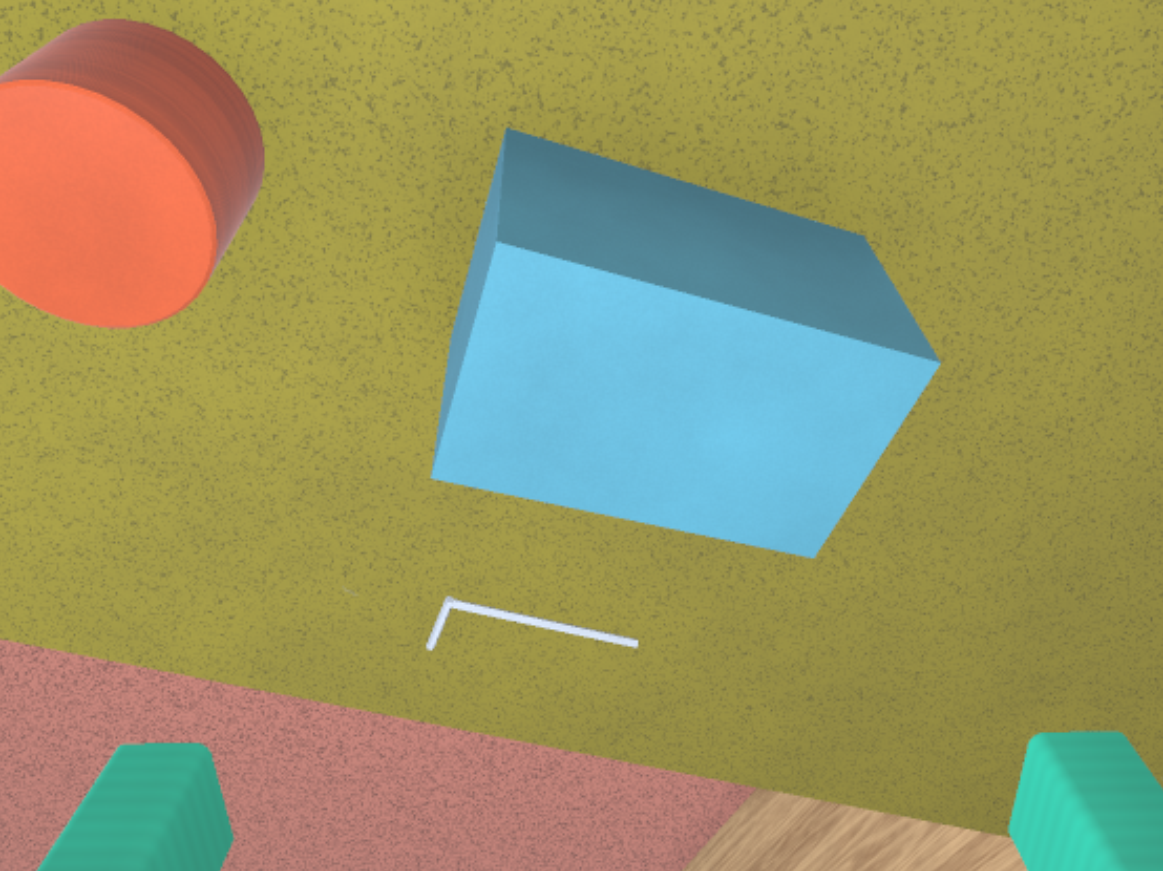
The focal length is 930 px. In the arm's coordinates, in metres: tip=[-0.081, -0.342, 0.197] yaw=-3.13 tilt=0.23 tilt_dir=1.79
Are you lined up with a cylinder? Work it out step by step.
Cylinder: pixel (101, 173)
Going straight down, the gripper lands at: (581, 274)
Gap right in the picture ≈ -0.093 m
Gap up in the picture ≈ 0.018 m
Picture right, in the arm's axes = (cos(yaw), sin(yaw)) = (cos(-3.13), sin(-3.13)) = (-1.000, -0.012)
Picture up, in the arm's axes = (-sin(yaw), cos(yaw)) = (0.012, -1.000)
Move = gap right * picture right + gap up * picture up = -0.093 * (-1.000, -0.012) + 0.018 * (0.012, -1.000) = (0.093, -0.017) m
New position = tip + move = (-0.081, -0.342) + (0.093, -0.017) = (0.012, -0.359) m
Distance to move = sqrt(0.093^2 + (-0.017)^2) = 0.095 m
Lined up (within 0.02 m)? 0.095 >= 0.02, so no
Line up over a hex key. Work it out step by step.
Hex key: pixel (521, 618)
Going straight down, the gripper lands at: (581, 274)
Gap right in the picture ≈ -0.025 m
Gap up in the picture ≈ -0.167 m
Picture right, in the arm's axes = (cos(yaw), sin(yaw)) = (cos(-3.13), sin(-3.13)) = (-1.000, -0.012)
Picture up, in the arm's axes = (-sin(yaw), cos(yaw)) = (0.012, -1.000)
Move = gap right * picture right + gap up * picture up = -0.025 * (-1.000, -0.012) + (-0.167) * (0.012, -1.000) = (0.023, 0.167) m
New position = tip + move = (-0.081, -0.342) + (0.023, 0.167) = (-0.058, -0.175) m
Distance to move = sqrt(0.023^2 + 0.167^2) = 0.169 m
Lined up already (within 0.02 m)? 0.169 >= 0.02, so no
